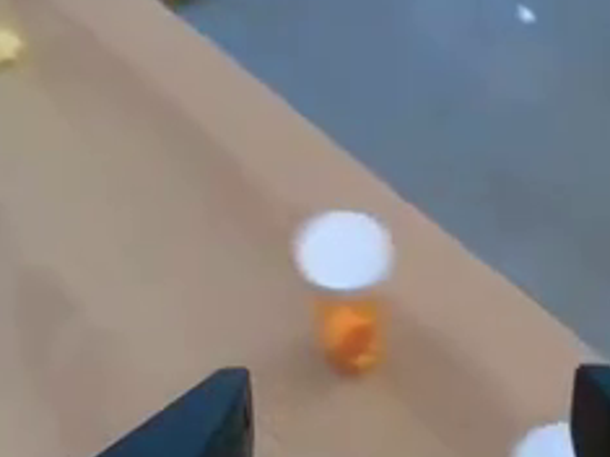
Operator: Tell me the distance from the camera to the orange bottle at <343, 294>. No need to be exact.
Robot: 23 centimeters
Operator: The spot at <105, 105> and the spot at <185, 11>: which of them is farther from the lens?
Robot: The spot at <185, 11>
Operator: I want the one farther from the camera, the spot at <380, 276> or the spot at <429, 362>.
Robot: The spot at <429, 362>
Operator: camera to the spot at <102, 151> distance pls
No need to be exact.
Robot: 35 centimeters
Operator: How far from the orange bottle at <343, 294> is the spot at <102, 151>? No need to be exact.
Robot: 15 centimeters
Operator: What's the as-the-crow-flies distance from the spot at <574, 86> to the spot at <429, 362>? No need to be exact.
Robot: 153 centimeters
